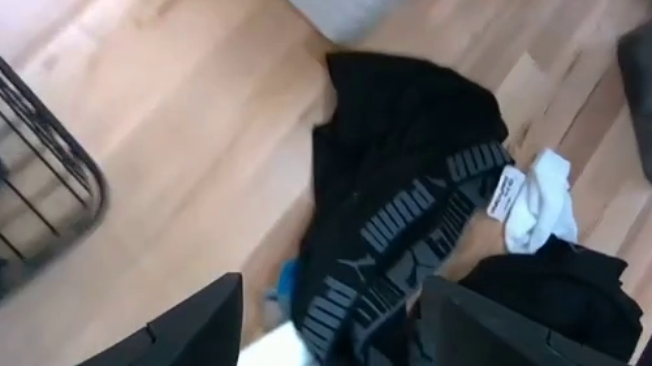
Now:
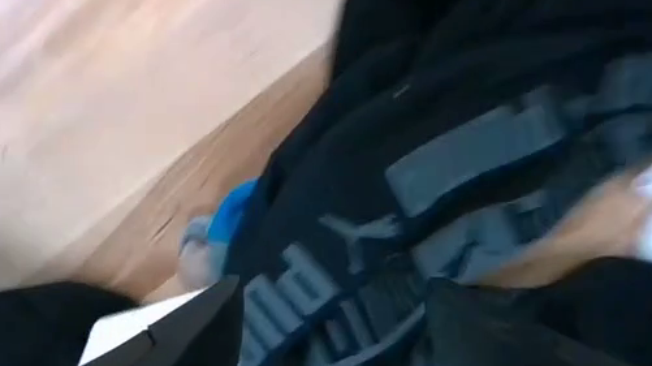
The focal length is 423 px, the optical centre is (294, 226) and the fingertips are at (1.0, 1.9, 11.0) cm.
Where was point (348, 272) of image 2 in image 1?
[361, 281]
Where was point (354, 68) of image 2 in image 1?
[328, 191]
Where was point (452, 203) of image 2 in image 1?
[399, 243]
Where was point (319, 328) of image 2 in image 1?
[353, 317]
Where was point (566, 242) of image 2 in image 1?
[466, 253]
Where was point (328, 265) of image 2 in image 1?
[348, 282]
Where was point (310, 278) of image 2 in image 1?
[341, 289]
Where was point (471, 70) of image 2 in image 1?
[384, 178]
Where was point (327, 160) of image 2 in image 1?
[330, 234]
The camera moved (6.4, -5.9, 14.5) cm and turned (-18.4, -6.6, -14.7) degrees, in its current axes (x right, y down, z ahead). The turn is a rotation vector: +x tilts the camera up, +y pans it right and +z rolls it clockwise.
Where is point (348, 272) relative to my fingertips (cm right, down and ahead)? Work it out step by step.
Same point in image 1: (361, 281)
Lens distortion: small
With the camera's turn undone = (361, 281) rotated by (18.4, 6.6, 14.7) degrees = (413, 167)
Parallax in y = 167 - 272 = -105 px
Pixels from centre = 167 - 226 = -59 px
Depth = (focal length * move down - pixels from centre * move ahead) / parallax = (423 * (-5.9) - (-59) * 14.5) / (-105) = (-2495.7 - (-855.5)) / (-105) = -1640.2 / (-105) = 15.6 cm
Right of the camera = (x - centre x) * depth / focal length = (348 - 294) * 15.6 / 423 = 2.0 cm
Down from the camera = (y - centre y) * depth / focal length = (272 - 226) * 15.6 / 423 = 1.7 cm
Offset = (right, down, depth) - fingertips = (2.0, 1.7, 15.6) - (1.0, 1.9, 11.0) = (1.0, -0.2, 4.6) cm
Would closing now pinch that exact spot? no
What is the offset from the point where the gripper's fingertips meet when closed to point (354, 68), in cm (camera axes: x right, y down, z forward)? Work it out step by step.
Same point in image 1: (328, 191)
Lens distortion: small
With the camera's turn undone = (328, 191) rotated by (18.4, 6.6, 14.7) degrees = (410, 63)
Parallax in x = 410 - 354 = 56 px
Pixels from centre = 410 - 294 = 116 px
Depth = (focal length * move right - pixels from centre * move ahead) / parallax = (423 * 6.4 - 116 * 14.5) / 56 = (2707.2 - 1682) / 56 = 1025.2 / 56 = 18.3 cm
Right of the camera = (x - centre x) * depth / focal length = (354 - 294) * 18.3 / 423 = 2.6 cm
Down from the camera = (y - centre y) * depth / focal length = (68 - 226) * 18.3 / 423 = -6.8 cm
Offset = (right, down, depth) - fingertips = (2.6, -6.8, 18.3) - (1.0, 1.9, 11.0) = (1.6, -8.7, 7.3) cm
Would closing now pinch that exact spot? no
